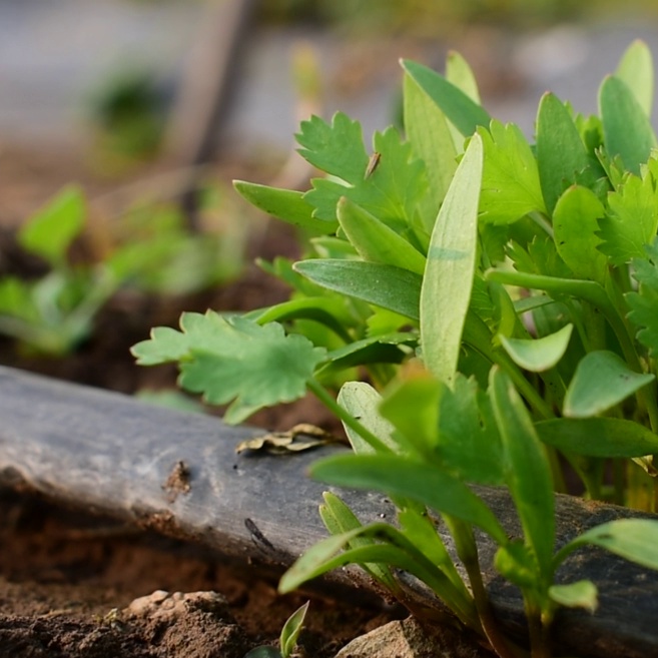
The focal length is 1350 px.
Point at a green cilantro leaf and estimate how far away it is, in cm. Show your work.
Pixel: (232, 362)
Opposite edges: (133, 347), (309, 375)
Size in pixels = √((309 - 133)² + (375 - 347)²) = 178 px
True size ≈ 2.1 cm
Depth = focal length · true size / size in pixels = 1350 · 2.1 / 178 = 15.9 cm
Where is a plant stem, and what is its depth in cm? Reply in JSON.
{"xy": [482, 596], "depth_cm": 16.7}
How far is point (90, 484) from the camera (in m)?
0.217
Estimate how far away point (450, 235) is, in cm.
16.7
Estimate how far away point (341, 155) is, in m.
0.181
